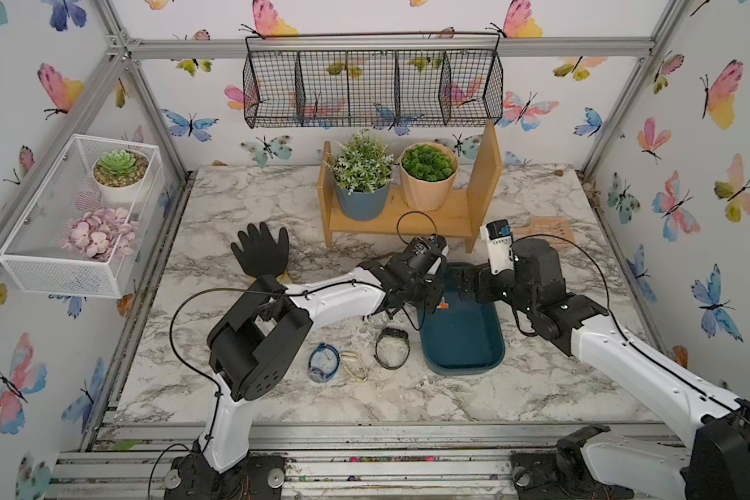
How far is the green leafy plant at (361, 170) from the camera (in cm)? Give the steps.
Edges: (331, 170), (391, 170)
Physical size ≈ 13.3 cm
Apparent size = 391 − 331 = 60 px
Focal length ≈ 430 px
Distance from the camera = focal length × physical size ÷ apparent size = 430 × 13.3 ÷ 60 = 95.3 cm
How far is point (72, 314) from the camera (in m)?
0.826
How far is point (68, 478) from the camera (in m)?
0.765
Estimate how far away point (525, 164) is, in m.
1.244
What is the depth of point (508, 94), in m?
1.095
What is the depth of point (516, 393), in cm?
85.0
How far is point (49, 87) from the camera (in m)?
0.775
